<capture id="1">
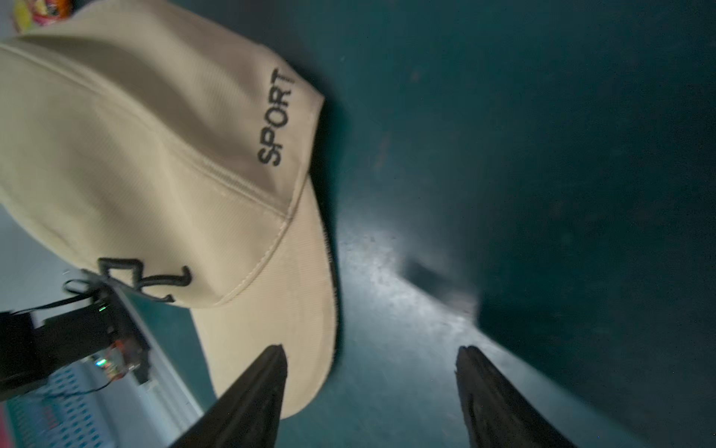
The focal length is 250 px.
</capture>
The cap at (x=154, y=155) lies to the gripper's left.
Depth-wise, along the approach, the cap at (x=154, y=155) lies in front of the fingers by 5.8 centimetres.
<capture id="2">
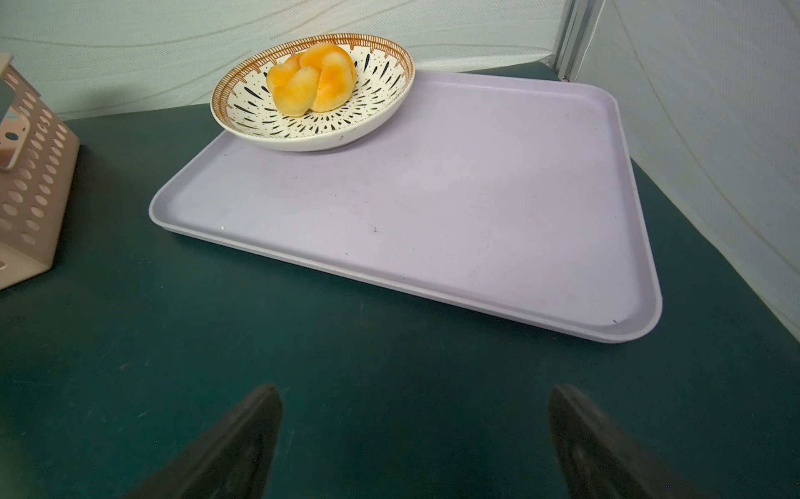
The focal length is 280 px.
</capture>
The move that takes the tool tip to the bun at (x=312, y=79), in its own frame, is 10.4 centimetres left, 10.2 centimetres up and 27.1 centimetres forward.
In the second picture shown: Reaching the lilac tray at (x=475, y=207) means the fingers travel 5.5 centimetres right, 0.7 centimetres up and 16.8 centimetres forward.
